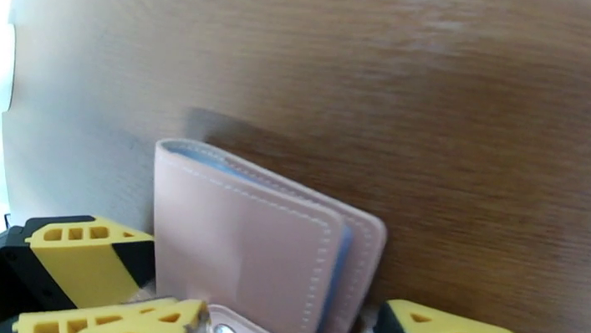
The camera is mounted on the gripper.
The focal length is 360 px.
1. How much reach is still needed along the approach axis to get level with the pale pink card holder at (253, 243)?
Close to 1.3 cm.
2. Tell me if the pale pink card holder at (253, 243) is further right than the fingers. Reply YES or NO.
NO
